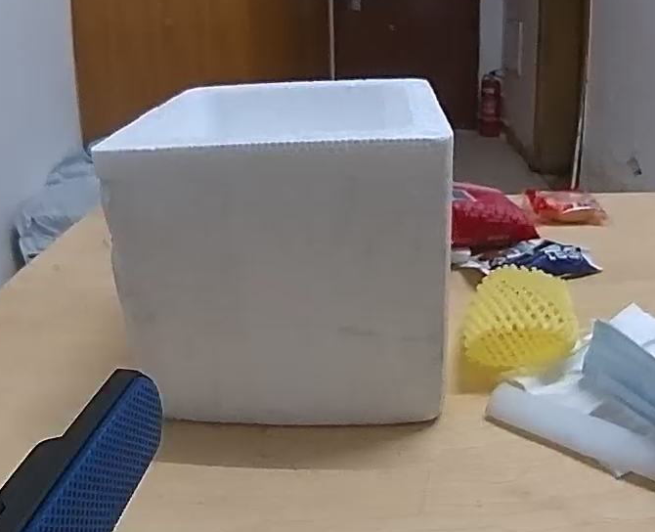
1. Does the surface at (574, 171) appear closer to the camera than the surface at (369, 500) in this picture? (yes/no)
No.
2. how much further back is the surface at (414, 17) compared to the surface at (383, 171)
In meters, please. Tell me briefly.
3.66m.
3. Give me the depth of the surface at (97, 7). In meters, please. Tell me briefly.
Close to 1.67m.
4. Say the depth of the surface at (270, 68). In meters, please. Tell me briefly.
Depth: 2.03m.
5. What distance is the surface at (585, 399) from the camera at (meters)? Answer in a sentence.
I'd say 0.31m.
